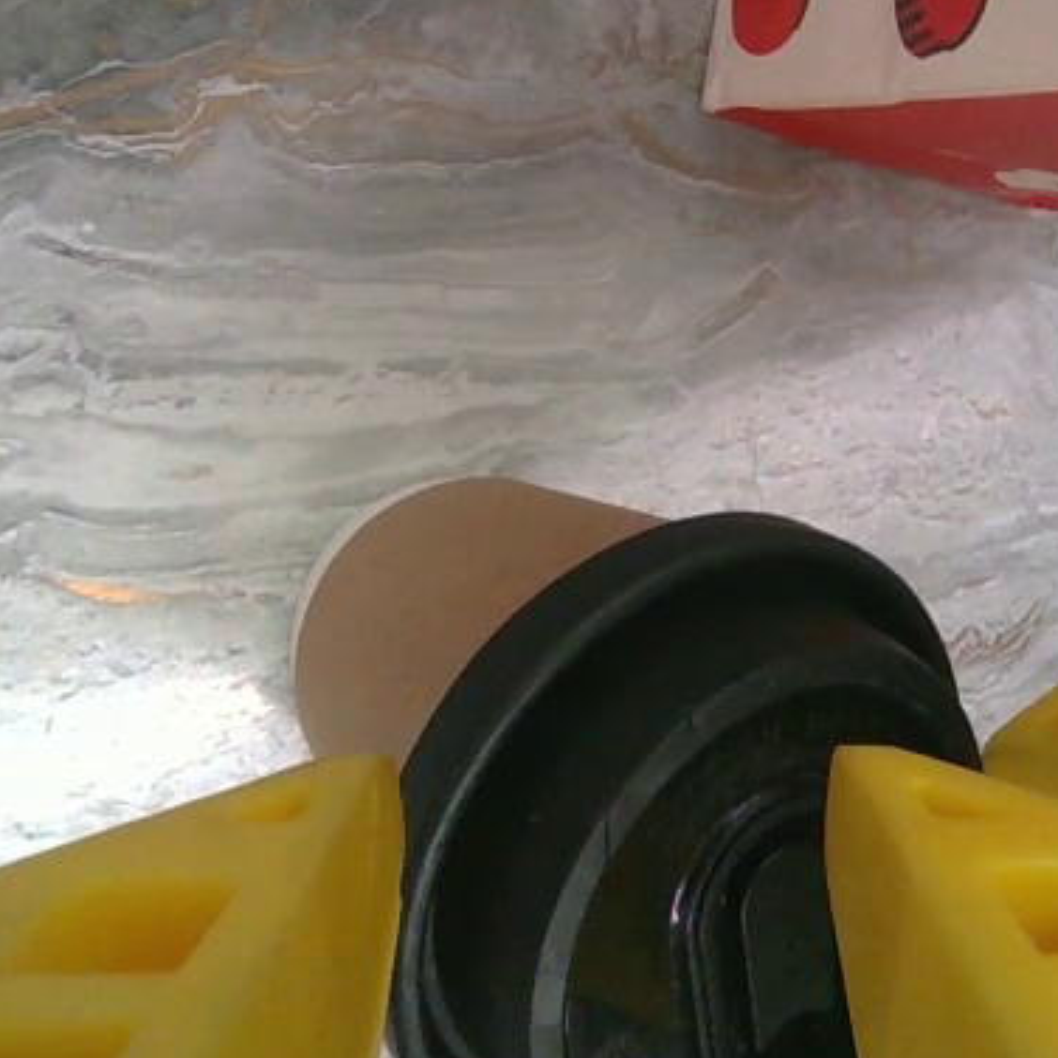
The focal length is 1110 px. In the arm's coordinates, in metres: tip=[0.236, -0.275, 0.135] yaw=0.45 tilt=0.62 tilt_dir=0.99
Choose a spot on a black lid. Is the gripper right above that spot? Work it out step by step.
Black lid: pixel (620, 772)
Where the gripper would land: (467, 691)
Gap right in the image ≈ 0.012 m
Gap up in the image ≈ -0.008 m
Image right, in the arm's axes = (cos(yaw), sin(yaw)) = (cos(0.45), sin(0.45)) = (0.900, 0.435)
Image up, in the arm's axes = (-sin(yaw), cos(yaw)) = (-0.435, 0.900)
Move = gap right × image right + gap up × image up = 0.012 × (0.900, 0.435) + (-0.008) × (-0.435, 0.900) = (0.014, -0.002) m
New position = tip + move = (0.236, -0.275) + (0.014, -0.002) = (0.250, -0.277) m
Length of the move = √(0.014² + (-0.002)²) = 0.014 m
Lined up (within 0.02 m)? 0.014 < 0.02, so yes
